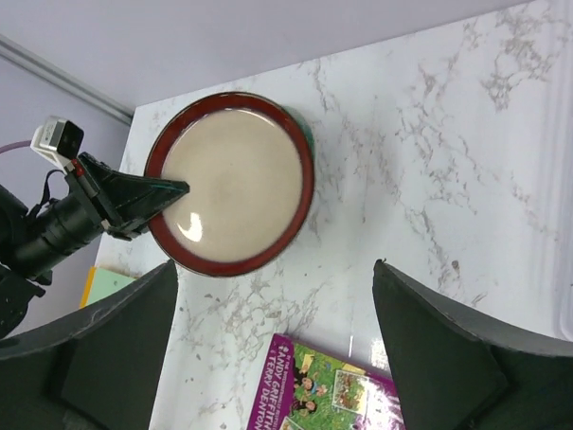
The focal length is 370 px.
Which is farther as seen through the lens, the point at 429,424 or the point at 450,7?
the point at 450,7

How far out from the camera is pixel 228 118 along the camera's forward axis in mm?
435

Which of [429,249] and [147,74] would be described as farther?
[147,74]

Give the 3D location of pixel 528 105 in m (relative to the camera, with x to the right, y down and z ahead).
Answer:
(0.264, -0.120, 0.408)

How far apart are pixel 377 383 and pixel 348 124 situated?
1.101ft

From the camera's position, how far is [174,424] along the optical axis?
21.34 inches

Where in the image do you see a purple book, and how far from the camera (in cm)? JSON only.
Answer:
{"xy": [329, 401], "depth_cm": 40.7}

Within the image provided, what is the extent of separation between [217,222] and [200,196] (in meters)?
0.038

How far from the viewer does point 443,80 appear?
46.9 cm

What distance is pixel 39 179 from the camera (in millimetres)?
733

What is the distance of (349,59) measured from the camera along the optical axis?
1.831 ft

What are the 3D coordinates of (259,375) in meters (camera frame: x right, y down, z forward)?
(-0.037, 0.215, 0.490)

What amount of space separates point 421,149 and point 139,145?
600 mm

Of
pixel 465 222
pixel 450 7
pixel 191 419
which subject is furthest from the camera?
pixel 191 419

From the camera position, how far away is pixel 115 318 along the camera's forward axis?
9.1 cm

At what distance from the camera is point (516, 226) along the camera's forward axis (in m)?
0.381

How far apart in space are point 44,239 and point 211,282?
250mm

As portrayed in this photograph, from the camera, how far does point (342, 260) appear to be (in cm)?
47.4
